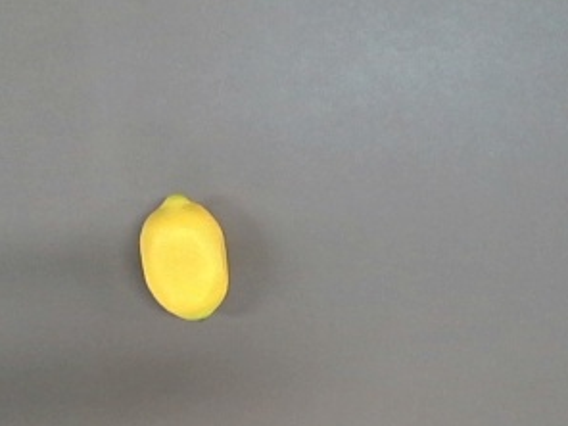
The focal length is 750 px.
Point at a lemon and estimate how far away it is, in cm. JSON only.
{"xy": [183, 250], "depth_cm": 51.6}
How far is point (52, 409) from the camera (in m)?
0.592
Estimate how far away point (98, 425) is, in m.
0.595
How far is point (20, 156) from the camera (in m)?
0.553
